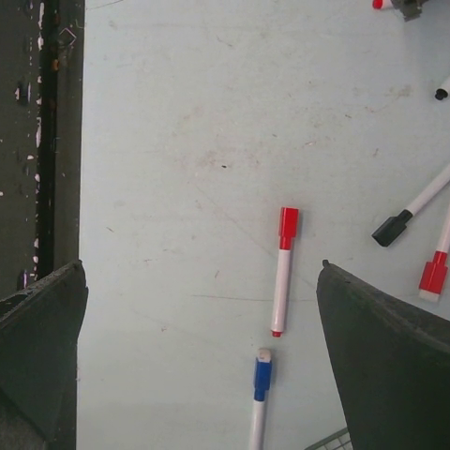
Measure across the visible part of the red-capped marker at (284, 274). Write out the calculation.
Real size ≈ 10.3 cm
Endpoints: (279, 336), (290, 208)
Apparent size = √((290 − 279)² + (336 − 208)²) = 128 px
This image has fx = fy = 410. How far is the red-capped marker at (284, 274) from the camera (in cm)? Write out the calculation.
Distance = focal length × real size ÷ apparent size = 410 × 10.3 ÷ 128 = 33.0 cm
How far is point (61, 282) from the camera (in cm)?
12.1
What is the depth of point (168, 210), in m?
0.334
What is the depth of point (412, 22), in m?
0.332
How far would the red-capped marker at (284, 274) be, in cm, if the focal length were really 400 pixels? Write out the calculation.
Distance = focal length × real size ÷ apparent size = 400 × 10.3 ÷ 128 = 32.2 cm
